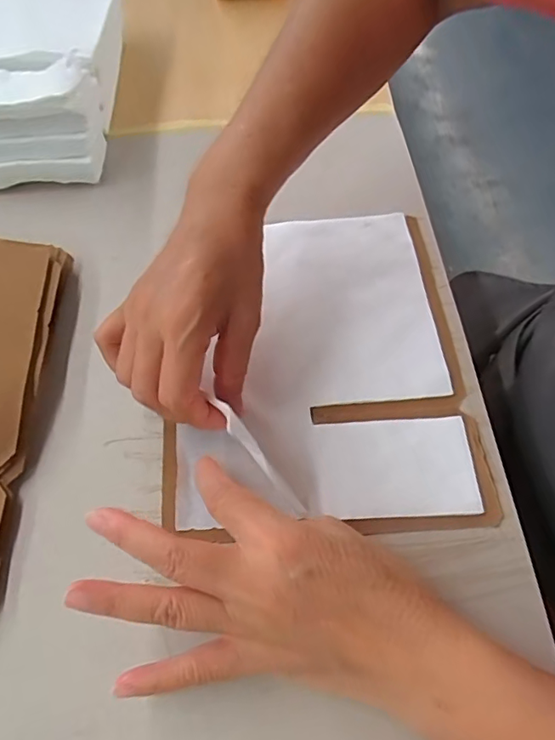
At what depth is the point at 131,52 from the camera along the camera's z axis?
53.9 cm

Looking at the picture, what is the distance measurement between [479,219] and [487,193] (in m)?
0.121

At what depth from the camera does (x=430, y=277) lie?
38.4 centimetres

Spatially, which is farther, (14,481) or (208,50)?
(208,50)

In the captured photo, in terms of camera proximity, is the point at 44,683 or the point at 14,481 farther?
the point at 14,481

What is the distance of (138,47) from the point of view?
548mm

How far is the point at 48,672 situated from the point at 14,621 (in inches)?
1.34

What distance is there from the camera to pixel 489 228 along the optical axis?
4.605 feet

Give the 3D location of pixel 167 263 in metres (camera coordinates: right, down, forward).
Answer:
(-0.062, -0.059, 0.285)

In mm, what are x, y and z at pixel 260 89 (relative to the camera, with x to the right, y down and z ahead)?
(-11, -164, 308)

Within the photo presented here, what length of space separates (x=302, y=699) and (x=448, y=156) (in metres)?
1.704

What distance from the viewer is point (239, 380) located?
11.95 inches

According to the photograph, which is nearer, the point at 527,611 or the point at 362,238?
the point at 527,611

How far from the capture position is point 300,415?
1.070 feet

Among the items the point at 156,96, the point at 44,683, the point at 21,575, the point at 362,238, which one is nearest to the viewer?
the point at 44,683

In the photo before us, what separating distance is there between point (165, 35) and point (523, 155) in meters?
1.508

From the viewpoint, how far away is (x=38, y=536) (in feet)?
0.939

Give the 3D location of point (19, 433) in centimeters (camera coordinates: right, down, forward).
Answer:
(-16.2, 4.0, 30.9)

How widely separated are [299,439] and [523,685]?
0.164 m

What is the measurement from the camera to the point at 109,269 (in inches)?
15.77

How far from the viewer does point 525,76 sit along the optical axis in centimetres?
165.0

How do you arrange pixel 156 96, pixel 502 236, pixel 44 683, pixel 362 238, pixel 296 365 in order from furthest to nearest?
1. pixel 502 236
2. pixel 156 96
3. pixel 362 238
4. pixel 296 365
5. pixel 44 683

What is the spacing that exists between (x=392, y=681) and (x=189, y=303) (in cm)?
20.3
